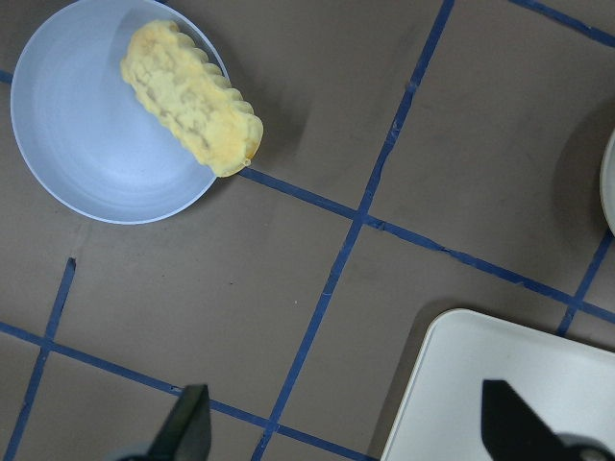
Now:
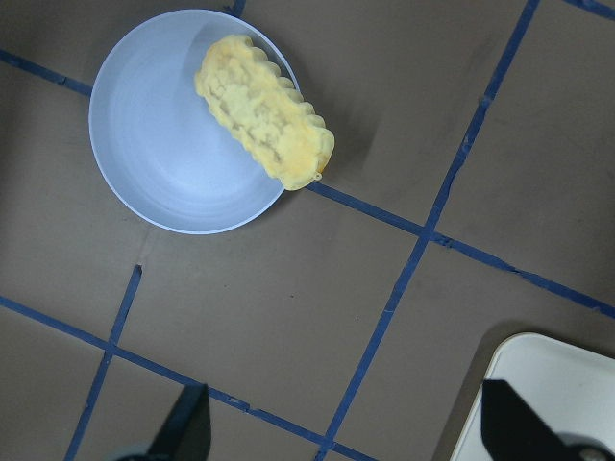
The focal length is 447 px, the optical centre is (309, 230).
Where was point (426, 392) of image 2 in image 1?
[365, 370]
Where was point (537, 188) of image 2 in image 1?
[463, 170]
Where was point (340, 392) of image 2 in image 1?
[282, 375]
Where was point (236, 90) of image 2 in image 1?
[162, 77]
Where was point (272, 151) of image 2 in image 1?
[200, 137]
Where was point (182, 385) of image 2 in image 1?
[124, 378]
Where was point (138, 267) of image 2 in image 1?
[72, 260]
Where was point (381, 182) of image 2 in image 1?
[314, 168]
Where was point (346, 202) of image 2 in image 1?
[281, 188]
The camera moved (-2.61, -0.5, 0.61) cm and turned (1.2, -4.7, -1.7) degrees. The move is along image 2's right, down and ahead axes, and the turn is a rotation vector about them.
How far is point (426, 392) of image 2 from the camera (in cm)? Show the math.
Same point in image 1: (365, 370)
Lens distortion: small
Without the rotation = (365, 370) rotated by (-1.2, 4.7, 1.7) degrees = (399, 385)
Shift in x = 399 - 426 = -27 px
Pixels from centre = 399 - 309 = 90 px
Depth = (focal length · move right - pixels from centre · move ahead) / shift = (447 · (-2.61) - 90 · 0.61) / (-27) = (-1166.67 - 54.9) / (-27) = -1221.57 / (-27) = 45.2 cm
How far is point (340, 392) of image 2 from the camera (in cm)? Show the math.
Same point in image 1: (282, 375)
Lens distortion: small
Without the rotation = (282, 375) rotated by (-1.2, 4.7, 1.7) degrees = (314, 385)
Shift in x = 314 - 340 = -26 px
Pixels from centre = 314 - 309 = 5 px
Depth = (focal length · move right - pixels from centre · move ahead) / shift = (447 · (-2.61) - 5 · 0.61) / (-26) = (-1166.67 - 3.05) / (-26) = -1169.72 / (-26) = 45.0 cm
